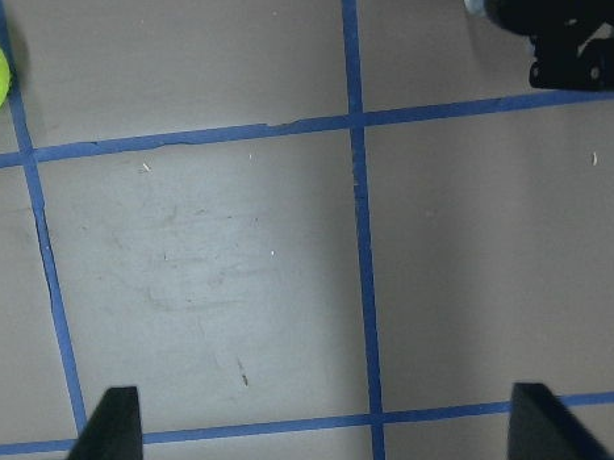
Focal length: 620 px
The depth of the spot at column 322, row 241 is 46.3 centimeters.
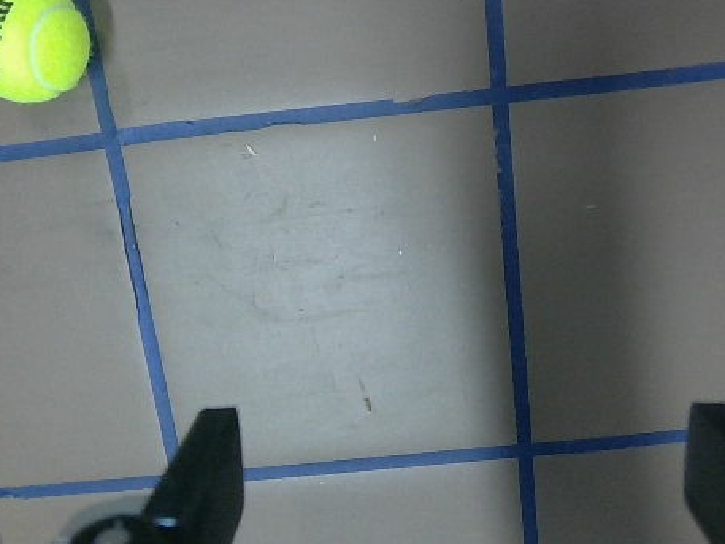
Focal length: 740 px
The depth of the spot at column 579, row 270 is 46.6 centimeters.
